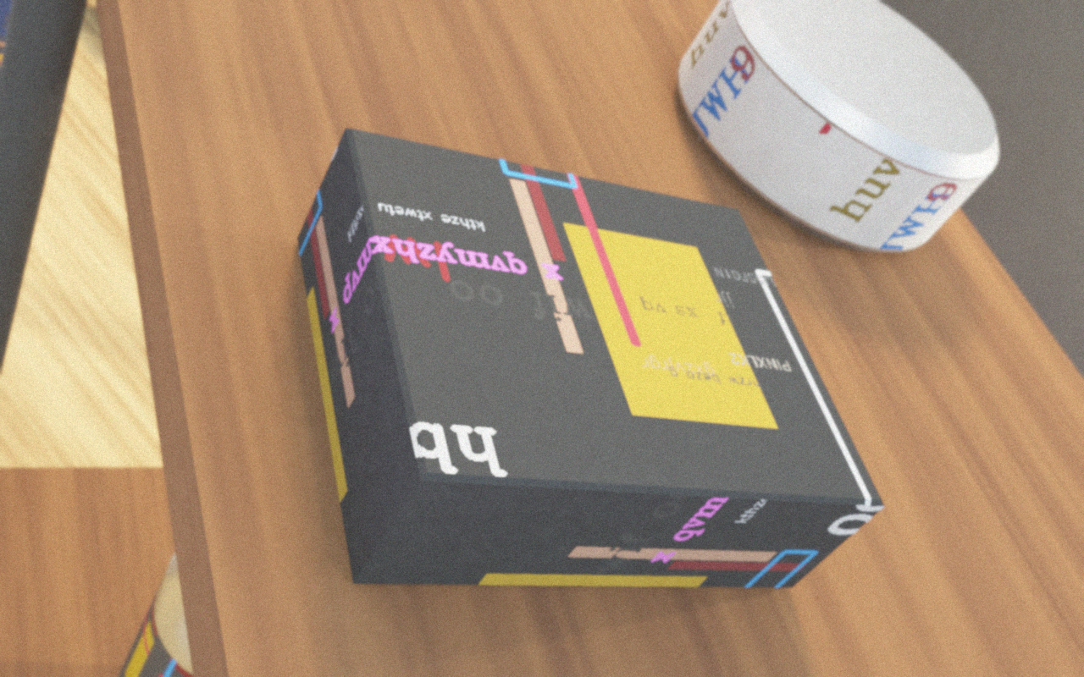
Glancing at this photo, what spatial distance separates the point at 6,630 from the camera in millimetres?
420

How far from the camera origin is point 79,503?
465 millimetres

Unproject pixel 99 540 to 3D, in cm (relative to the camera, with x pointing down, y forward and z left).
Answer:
(8.0, 45.9, 17.4)

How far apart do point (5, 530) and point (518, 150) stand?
0.291 metres

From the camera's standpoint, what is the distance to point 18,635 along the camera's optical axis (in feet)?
1.379

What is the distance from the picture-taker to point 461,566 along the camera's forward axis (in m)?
0.175

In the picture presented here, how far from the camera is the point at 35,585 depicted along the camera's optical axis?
0.435m

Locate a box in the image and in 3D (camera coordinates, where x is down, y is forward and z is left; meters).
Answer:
[562,382], at (0.007, 0.178, -0.003)

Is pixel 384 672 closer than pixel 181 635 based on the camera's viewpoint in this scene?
Yes

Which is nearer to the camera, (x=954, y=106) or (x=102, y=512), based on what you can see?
(x=954, y=106)

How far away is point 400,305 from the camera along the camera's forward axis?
0.173 m

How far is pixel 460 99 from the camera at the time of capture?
27.1 centimetres

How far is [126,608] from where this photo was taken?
446mm

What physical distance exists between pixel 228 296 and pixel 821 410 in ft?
0.341

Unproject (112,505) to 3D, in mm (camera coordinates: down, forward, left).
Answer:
(68, 471, 174)

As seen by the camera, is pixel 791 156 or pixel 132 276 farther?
pixel 132 276

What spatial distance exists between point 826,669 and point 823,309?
10.3 centimetres

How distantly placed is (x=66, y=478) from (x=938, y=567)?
0.359m
